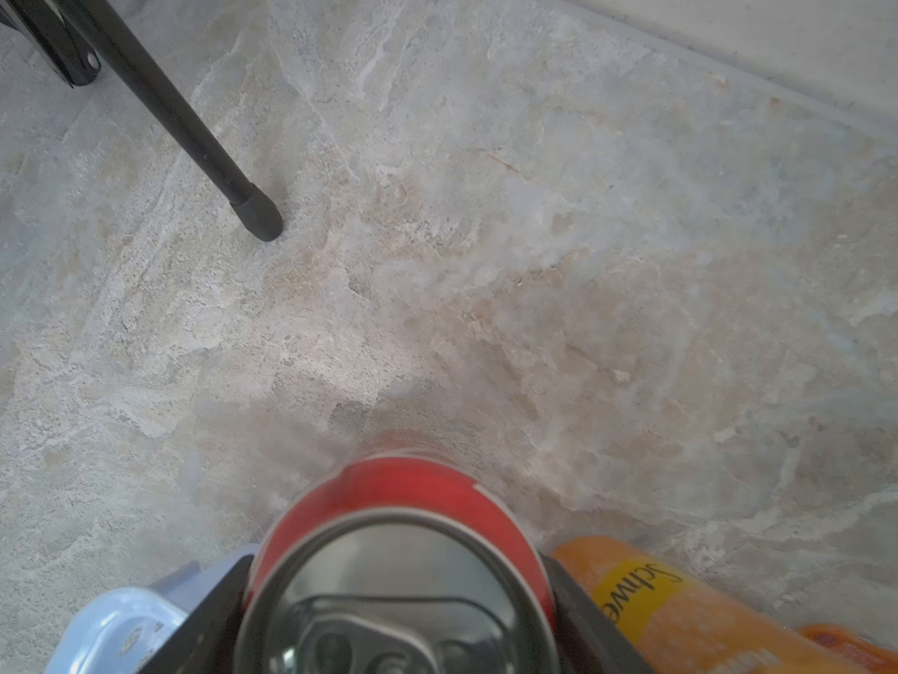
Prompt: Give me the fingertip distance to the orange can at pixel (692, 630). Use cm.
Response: 8.3cm

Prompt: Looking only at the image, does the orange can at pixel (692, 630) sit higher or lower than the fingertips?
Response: lower

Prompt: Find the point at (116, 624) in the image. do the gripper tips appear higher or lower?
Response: higher

